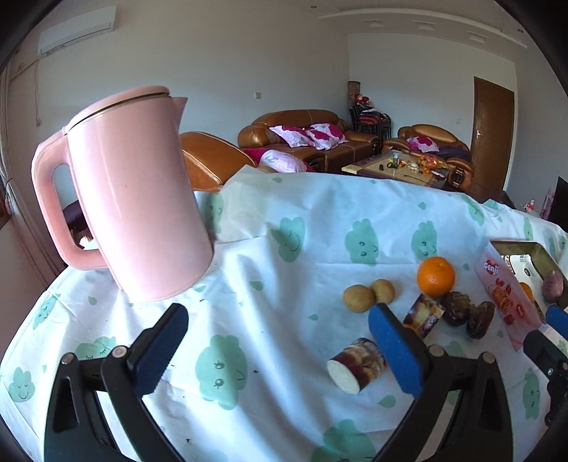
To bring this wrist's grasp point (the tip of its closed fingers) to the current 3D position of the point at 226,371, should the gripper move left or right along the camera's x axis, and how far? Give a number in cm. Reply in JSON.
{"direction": "left", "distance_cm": 3.7}

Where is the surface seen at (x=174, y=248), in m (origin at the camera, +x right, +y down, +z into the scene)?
(-0.107, 0.005, 0.208)

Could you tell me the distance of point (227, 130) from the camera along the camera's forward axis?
88.79 inches

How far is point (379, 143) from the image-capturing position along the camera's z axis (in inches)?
122.19

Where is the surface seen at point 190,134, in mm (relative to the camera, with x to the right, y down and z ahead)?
(-521, -647, 1101)

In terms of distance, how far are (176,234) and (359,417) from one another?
0.232 metres

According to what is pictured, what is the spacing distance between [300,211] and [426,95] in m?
4.427

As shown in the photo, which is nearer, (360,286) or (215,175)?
(360,286)

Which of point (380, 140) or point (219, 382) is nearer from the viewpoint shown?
point (219, 382)

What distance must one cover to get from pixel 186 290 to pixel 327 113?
3600 mm

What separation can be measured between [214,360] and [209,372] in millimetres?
11

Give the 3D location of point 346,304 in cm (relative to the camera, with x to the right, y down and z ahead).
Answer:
(6.3, 5.6, 18.5)

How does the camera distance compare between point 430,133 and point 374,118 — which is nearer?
point 430,133

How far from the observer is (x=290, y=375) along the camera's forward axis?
138 millimetres

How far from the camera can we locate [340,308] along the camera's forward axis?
0.195m

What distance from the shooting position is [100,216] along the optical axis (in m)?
0.156

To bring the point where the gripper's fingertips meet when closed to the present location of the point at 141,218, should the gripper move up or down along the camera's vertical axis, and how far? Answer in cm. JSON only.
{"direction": "up", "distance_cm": 5.8}

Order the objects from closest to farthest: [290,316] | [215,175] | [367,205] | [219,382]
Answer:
[219,382] < [290,316] < [367,205] < [215,175]

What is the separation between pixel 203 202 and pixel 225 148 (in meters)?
0.899

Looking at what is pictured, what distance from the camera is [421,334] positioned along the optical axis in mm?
147

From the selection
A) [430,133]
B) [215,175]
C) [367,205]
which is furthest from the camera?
[430,133]

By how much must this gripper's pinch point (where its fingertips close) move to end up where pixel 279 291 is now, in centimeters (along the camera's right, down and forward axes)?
(0.2, 1.1, 7.2)

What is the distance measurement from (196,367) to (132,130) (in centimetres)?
20.3

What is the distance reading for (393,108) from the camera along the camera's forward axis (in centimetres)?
315.9

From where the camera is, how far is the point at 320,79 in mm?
2862

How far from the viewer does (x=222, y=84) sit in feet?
6.282

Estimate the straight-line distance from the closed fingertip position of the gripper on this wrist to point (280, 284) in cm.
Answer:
7.8
